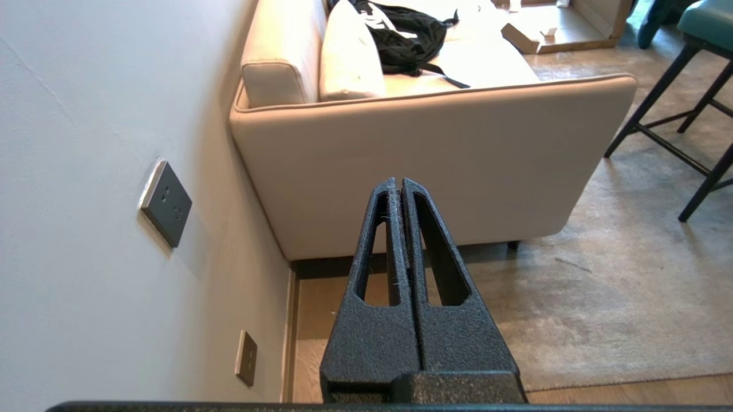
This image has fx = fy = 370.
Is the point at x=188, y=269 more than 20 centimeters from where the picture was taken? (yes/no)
Yes.
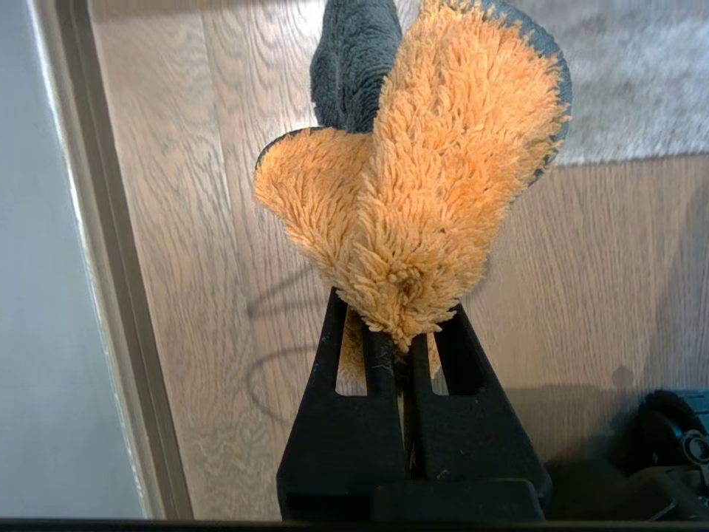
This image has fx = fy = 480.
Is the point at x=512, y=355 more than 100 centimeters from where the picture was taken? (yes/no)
No.
